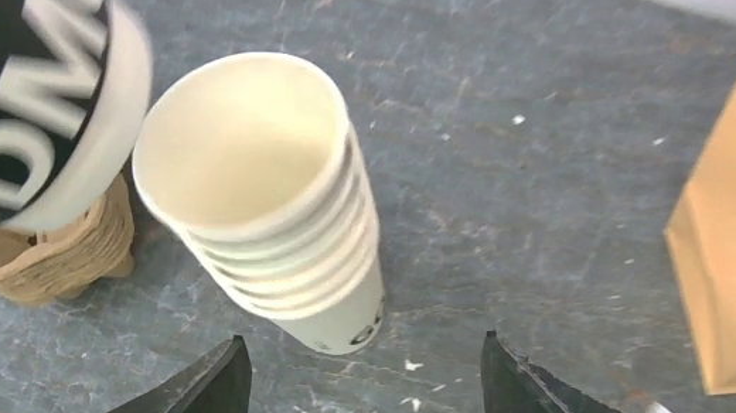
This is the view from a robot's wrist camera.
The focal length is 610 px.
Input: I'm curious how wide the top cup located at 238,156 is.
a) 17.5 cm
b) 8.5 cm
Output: b) 8.5 cm
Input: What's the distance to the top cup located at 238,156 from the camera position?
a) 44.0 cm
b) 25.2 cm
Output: b) 25.2 cm
